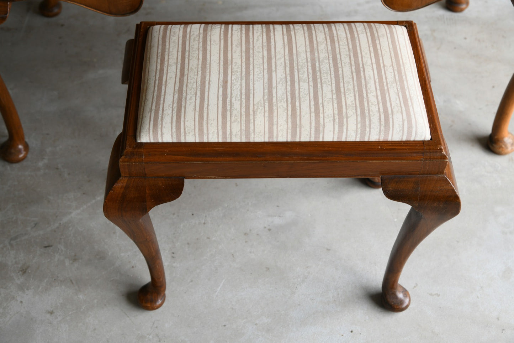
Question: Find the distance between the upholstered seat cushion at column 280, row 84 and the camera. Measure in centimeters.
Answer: The depth is 125.8 centimeters.

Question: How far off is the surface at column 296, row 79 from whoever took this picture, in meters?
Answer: About 1.263 meters from the camera.

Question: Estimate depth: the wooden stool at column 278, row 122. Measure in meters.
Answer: 1.227 meters, roughly.

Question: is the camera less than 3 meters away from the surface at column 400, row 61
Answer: Yes.

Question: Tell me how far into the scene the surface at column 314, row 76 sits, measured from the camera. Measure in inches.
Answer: About 49.9 inches.

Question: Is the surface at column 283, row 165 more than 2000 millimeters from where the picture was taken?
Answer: No.

